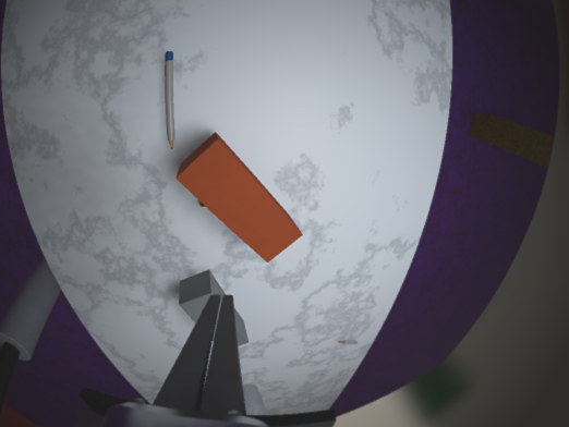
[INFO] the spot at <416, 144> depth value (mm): 275
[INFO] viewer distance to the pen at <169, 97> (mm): 169
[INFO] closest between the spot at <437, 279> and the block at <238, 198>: block at <238, 198>
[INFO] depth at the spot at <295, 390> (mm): 507
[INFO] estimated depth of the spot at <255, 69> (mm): 186
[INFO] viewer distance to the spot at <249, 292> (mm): 296
